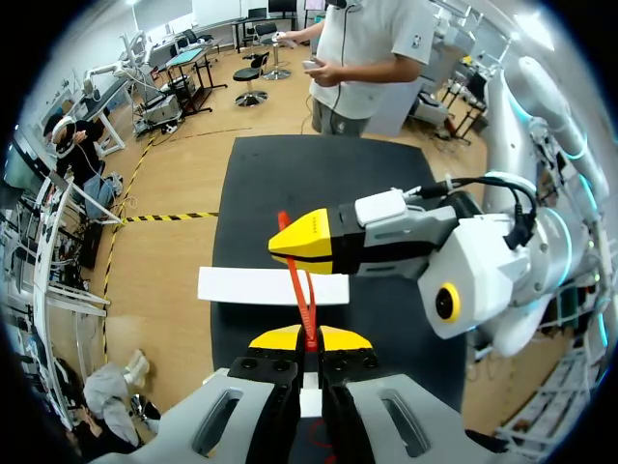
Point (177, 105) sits 1.535 m from the camera.
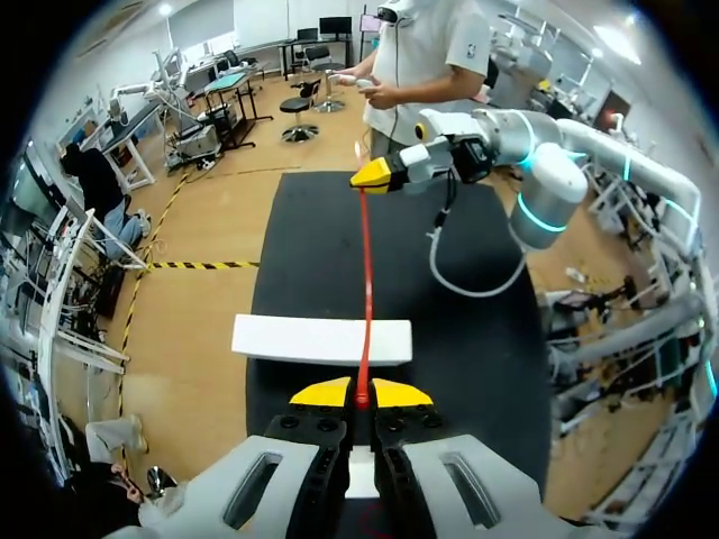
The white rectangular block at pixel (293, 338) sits 0.333 m from the camera.
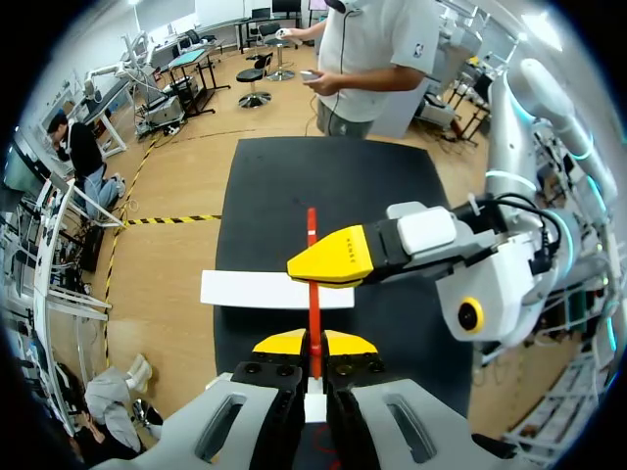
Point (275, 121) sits 1.709 m from the camera.
